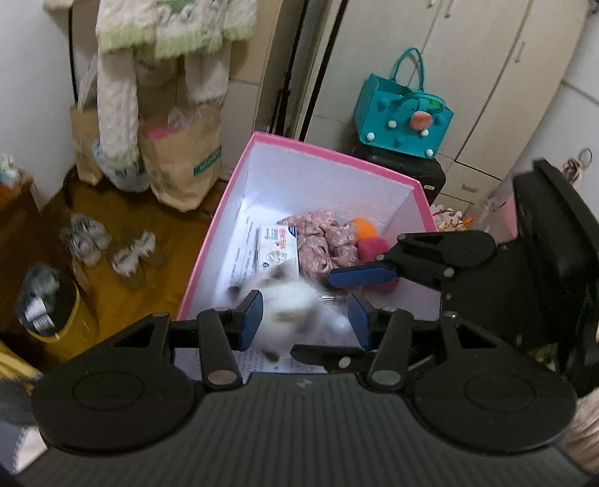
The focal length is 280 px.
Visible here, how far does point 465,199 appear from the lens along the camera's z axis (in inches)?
49.19

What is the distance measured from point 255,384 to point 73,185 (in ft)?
4.89

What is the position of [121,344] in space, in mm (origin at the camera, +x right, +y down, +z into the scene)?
(-57, 36, 69)

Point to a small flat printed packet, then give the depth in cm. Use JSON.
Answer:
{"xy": [279, 245], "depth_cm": 30.4}

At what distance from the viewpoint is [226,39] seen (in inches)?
28.27

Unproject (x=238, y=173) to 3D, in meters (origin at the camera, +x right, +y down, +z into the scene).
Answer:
(-0.059, -0.054, 0.253)

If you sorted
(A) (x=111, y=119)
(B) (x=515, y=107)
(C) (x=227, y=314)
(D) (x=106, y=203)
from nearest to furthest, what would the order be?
(C) (x=227, y=314), (A) (x=111, y=119), (B) (x=515, y=107), (D) (x=106, y=203)

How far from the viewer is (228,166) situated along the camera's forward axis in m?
1.29

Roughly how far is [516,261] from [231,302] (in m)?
0.25

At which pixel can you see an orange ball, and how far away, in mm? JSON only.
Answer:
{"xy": [362, 227], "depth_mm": 340}

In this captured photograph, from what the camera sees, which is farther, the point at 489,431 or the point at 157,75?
the point at 157,75

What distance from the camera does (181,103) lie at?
0.93 metres

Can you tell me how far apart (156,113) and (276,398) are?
1.27 metres

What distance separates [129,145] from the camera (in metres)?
0.63

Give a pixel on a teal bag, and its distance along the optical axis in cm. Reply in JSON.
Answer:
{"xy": [403, 120], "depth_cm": 79.4}

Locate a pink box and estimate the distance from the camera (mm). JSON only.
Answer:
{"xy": [232, 187], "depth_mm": 238}

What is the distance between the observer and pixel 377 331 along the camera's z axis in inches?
4.22

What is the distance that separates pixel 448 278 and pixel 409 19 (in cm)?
93.7

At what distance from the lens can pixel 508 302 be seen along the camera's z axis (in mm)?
126

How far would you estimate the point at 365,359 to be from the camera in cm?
14.4

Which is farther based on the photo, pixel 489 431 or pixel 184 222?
pixel 184 222
